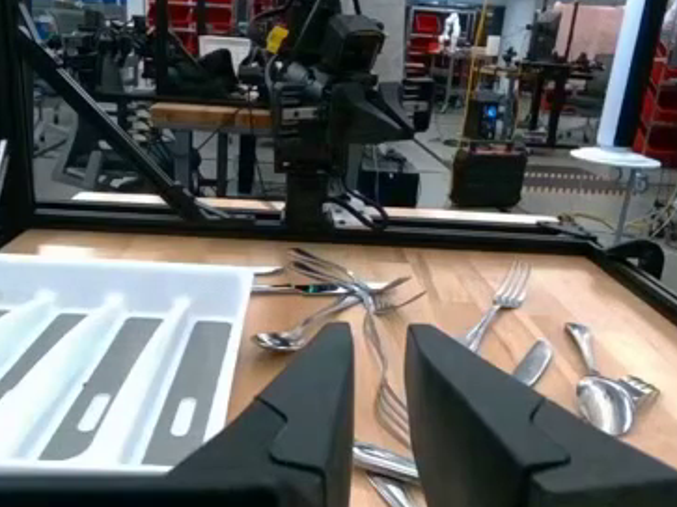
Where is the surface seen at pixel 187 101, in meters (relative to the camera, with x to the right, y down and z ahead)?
(-0.525, -0.526, 2.098)

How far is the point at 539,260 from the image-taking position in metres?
0.754

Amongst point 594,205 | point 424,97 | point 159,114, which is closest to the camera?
point 424,97

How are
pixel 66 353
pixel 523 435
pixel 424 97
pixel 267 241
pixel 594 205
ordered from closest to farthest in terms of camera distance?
pixel 523 435, pixel 66 353, pixel 424 97, pixel 267 241, pixel 594 205

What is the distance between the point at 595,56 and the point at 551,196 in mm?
1344

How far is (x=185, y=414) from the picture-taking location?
0.379 metres

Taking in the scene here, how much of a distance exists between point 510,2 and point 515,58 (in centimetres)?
47.8

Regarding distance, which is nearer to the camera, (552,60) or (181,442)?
(181,442)

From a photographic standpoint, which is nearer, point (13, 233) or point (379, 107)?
point (379, 107)

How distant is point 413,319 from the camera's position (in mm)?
556

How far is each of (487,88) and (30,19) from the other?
4.864 m

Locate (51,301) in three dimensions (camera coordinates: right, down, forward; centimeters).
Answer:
(-24.1, 4.0, 50.1)

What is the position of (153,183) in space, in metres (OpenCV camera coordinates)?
(-0.224, -0.085, 0.732)

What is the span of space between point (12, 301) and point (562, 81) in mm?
5125

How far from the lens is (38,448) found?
33.0 centimetres

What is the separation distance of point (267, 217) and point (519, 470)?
71.6cm

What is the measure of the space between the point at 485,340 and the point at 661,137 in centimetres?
485.0

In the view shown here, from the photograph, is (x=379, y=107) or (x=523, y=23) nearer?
(x=379, y=107)

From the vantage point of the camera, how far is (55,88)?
65.8 centimetres

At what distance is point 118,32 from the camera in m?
2.026

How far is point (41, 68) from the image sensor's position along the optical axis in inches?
25.20

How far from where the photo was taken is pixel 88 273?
20.11 inches

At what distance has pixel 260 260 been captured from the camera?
2.174ft
